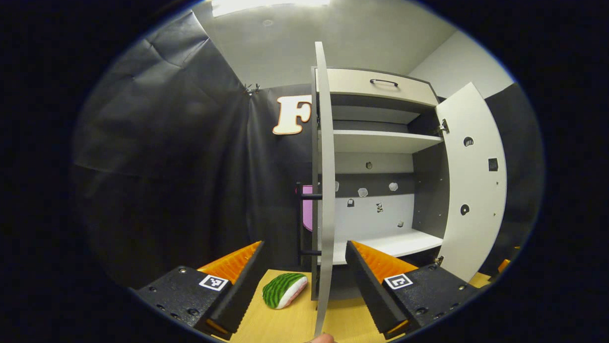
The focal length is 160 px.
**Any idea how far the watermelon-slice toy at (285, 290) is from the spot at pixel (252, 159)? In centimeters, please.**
77.8 centimeters

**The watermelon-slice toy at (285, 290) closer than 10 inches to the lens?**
no

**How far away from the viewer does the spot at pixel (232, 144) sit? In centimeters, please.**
About 72.4 centimeters.

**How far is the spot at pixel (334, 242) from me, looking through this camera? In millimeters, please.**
595 millimeters from the camera.

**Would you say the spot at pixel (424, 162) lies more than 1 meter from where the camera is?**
no

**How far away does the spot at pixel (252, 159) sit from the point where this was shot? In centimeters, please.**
The depth is 86.9 centimeters.

